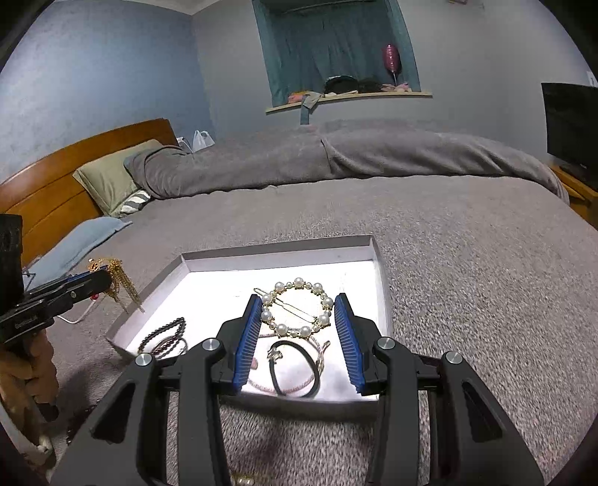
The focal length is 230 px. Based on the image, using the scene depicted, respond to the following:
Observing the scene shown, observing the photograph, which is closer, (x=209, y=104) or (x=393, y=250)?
(x=393, y=250)

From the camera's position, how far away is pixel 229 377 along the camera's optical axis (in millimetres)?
66

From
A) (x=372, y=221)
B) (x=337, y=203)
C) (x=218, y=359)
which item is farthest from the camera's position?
(x=337, y=203)

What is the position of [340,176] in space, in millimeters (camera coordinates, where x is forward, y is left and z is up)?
(629, -125, 195)

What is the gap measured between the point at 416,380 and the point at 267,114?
2450 mm

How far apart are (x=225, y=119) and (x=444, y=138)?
7.526ft

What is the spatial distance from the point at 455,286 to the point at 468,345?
3.01 inches

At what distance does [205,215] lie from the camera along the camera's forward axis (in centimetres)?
61.0

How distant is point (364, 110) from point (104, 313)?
2.30 metres

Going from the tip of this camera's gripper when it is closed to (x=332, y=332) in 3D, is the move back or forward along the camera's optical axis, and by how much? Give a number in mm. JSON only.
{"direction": "forward", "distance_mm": 67}

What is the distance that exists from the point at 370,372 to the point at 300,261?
233 millimetres

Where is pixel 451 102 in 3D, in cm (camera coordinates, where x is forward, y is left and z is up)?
(148.6, -145.6, 133.7)

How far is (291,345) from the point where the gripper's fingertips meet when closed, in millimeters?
81

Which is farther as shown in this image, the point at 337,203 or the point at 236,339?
the point at 337,203

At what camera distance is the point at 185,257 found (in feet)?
1.13

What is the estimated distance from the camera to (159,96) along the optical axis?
1.46 meters

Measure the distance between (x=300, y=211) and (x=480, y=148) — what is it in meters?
0.54

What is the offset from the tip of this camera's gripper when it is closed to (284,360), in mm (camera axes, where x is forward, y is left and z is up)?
(50, 11, -62)

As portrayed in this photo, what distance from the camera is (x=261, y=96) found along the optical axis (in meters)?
1.97

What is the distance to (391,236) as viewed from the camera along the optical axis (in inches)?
12.65

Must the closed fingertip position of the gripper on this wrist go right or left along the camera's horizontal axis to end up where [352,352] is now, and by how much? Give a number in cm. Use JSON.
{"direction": "right", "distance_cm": 2.0}

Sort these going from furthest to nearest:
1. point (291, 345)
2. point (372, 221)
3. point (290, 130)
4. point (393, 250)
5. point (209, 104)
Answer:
point (209, 104) → point (290, 130) → point (372, 221) → point (393, 250) → point (291, 345)

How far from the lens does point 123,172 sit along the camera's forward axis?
99.9cm

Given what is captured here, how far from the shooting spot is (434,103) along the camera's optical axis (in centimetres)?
156.7

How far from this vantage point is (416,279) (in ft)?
0.76

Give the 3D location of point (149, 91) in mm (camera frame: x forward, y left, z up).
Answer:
(1336, 1258, 1312)

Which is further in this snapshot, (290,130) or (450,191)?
(290,130)
